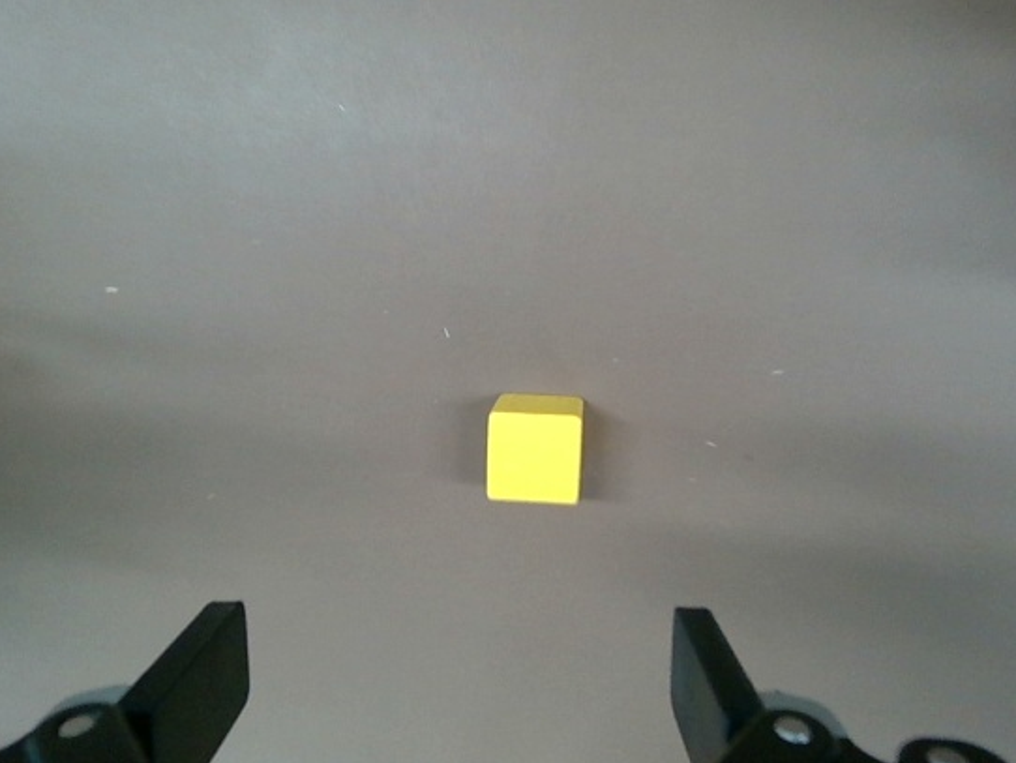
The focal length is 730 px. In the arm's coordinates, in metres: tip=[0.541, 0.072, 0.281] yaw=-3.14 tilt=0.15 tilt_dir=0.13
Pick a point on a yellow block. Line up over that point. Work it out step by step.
Yellow block: pixel (533, 428)
Where the gripper would land: (557, 411)
Error right in the picture ≈ -0.013 m
Error up in the picture ≈ -0.008 m
Picture right, in the arm's axes = (cos(yaw), sin(yaw)) = (cos(-3.14), sin(-3.14)) = (-1.000, -0.002)
Picture up, in the arm's axes = (-sin(yaw), cos(yaw)) = (0.002, -1.000)
Move = error right × picture right + error up × picture up = -0.013 × (-1.000, -0.002) + (-0.008) × (0.002, -1.000) = (0.013, 0.008) m
New position = tip + move = (0.541, 0.072) + (0.013, 0.008) = (0.554, 0.080) m
Length of the move = √(0.013² + 0.008²) = 0.015 m
Lined up already (within 0.02 m)? 0.015 < 0.02, so yes
